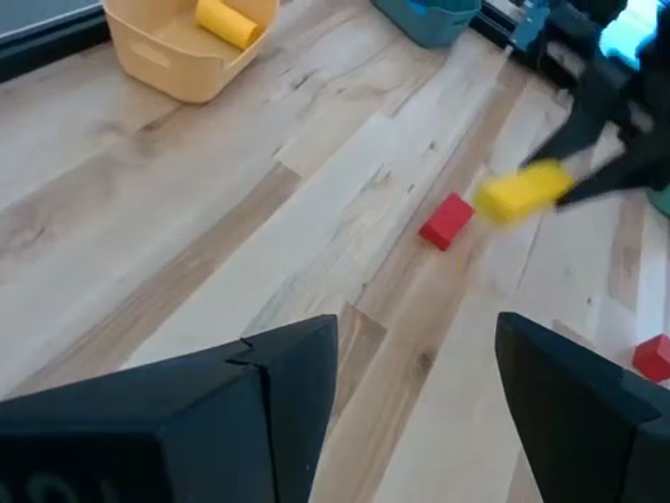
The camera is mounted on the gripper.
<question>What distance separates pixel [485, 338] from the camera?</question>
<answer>about 375 millimeters</answer>
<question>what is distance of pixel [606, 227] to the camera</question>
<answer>about 519 millimeters</answer>
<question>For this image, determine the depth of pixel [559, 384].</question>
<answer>about 72 millimeters</answer>
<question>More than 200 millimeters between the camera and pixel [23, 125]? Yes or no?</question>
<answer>yes</answer>
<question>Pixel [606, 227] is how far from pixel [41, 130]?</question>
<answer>about 575 millimeters</answer>
